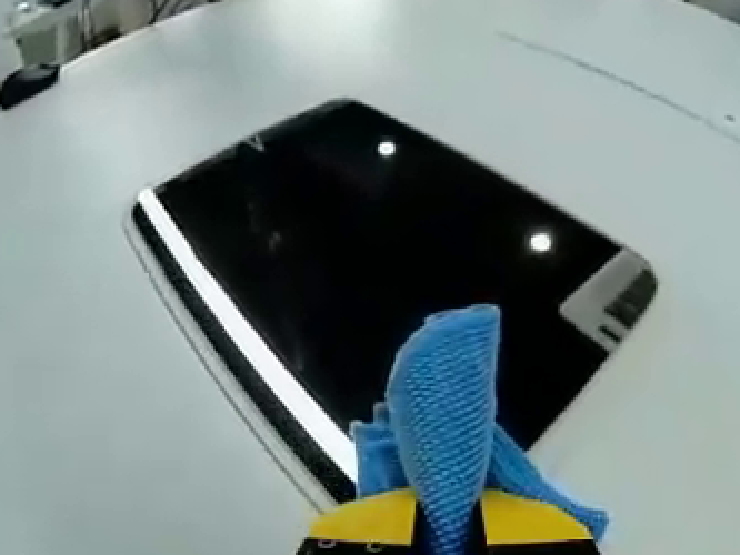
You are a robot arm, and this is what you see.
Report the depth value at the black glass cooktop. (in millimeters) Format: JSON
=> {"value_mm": 199}
